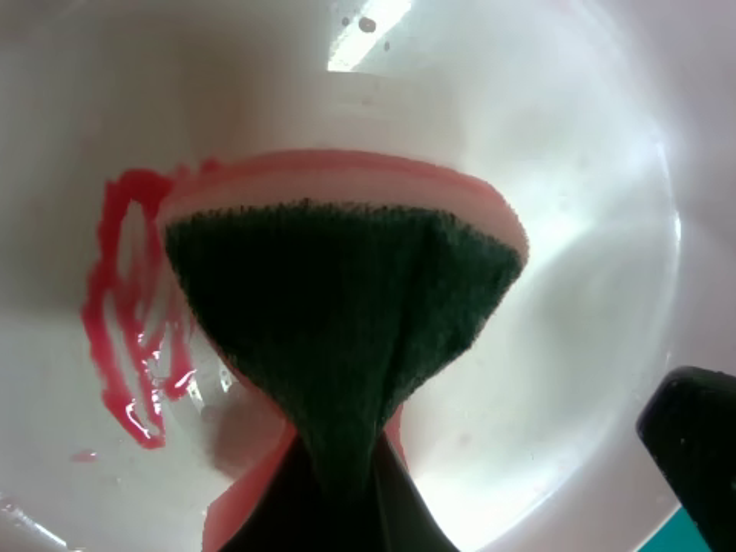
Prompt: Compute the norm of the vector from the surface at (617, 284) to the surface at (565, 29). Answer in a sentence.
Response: The estimated distance from the surface at (565, 29) to the surface at (617, 284) is 5.9 cm.

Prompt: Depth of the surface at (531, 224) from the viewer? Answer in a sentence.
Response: Looking through the camera, the surface at (531, 224) is about 11.0 cm away.

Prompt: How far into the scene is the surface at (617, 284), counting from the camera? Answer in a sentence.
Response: The distance between the camera and the surface at (617, 284) comes out to 12.1 cm.

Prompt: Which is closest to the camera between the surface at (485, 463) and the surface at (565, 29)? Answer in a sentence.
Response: In this photo, of the surface at (485, 463) and the surface at (565, 29), the one closer to the camera is the surface at (565, 29).

